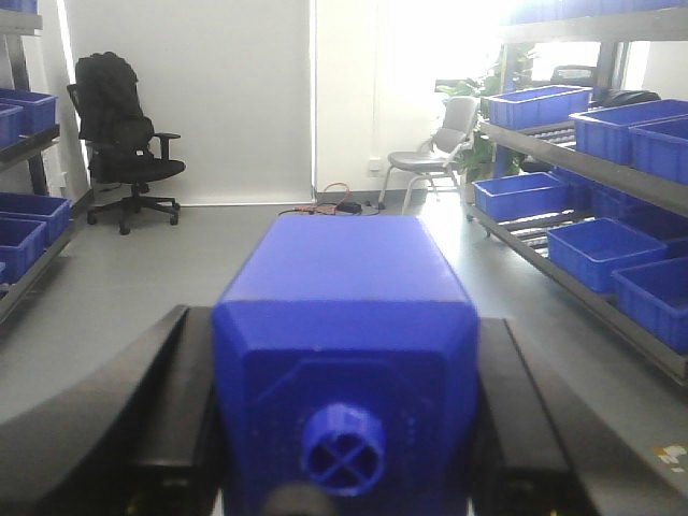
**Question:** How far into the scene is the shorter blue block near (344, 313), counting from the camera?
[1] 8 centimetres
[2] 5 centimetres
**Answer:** 1

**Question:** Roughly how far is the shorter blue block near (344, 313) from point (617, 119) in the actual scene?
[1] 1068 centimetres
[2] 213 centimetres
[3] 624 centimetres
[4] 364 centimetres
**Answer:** 2

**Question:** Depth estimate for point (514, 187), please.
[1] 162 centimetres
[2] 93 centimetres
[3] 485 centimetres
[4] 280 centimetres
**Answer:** 4

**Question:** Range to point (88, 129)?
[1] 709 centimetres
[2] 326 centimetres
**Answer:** 2

